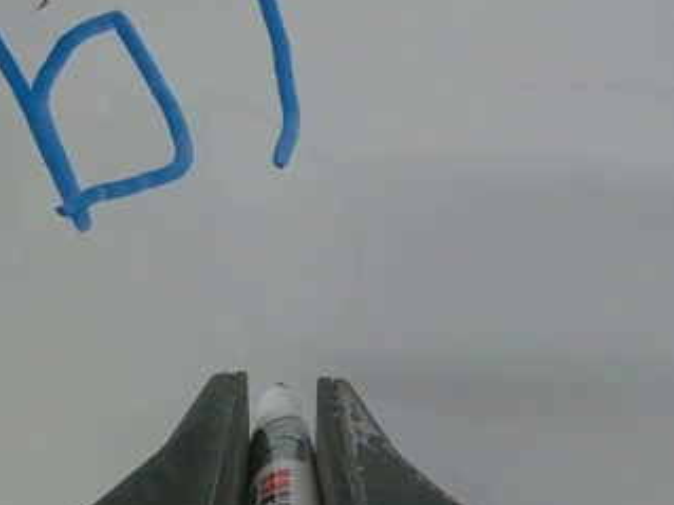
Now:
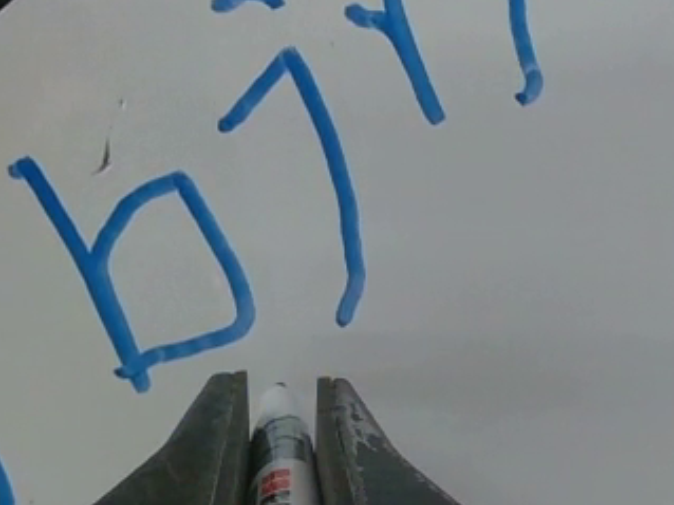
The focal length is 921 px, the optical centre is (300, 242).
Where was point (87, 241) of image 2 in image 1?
[28, 78]
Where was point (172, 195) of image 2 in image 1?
[110, 33]
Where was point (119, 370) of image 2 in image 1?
[60, 208]
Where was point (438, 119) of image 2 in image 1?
out of view
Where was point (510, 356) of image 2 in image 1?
[448, 200]
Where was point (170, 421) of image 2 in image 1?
[112, 261]
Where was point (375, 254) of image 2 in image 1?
[310, 95]
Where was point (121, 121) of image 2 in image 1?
out of view
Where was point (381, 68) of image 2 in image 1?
out of view
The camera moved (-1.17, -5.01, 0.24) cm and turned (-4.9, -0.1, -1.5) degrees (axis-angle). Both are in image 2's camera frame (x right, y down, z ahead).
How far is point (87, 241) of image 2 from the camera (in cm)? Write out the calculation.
In image 1: (28, 78)
Lens distortion: small
Corrected for the turn = (28, 78) rotated by (4.9, 0.1, 1.5) degrees = (30, -12)
Parallax in y = -12 - 241 = -253 px
Pixels from centre = -12 - 242 = -254 px
Depth = (focal length · move down - pixels from centre · move ahead) / parallax = (921 · (-5.01) - (-254) · 0.24) / (-253) = (-4614.21 - (-60.96)) / (-253) = -4553.25 / (-253) = 18.0 cm
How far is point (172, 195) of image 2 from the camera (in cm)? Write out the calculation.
In image 1: (110, 33)
Lens distortion: small
Corrected for the turn = (110, 33) rotated by (4.9, 0.1, 1.5) degrees = (114, -57)
Parallax in y = -57 - 195 = -252 px
Pixels from centre = -57 - 242 = -299 px
Depth = (focal length · move down - pixels from centre · move ahead) / parallax = (921 · (-5.01) - (-299) · 0.24) / (-252) = (-4614.21 - (-71.76)) / (-252) = -4542.45 / (-252) = 18.0 cm
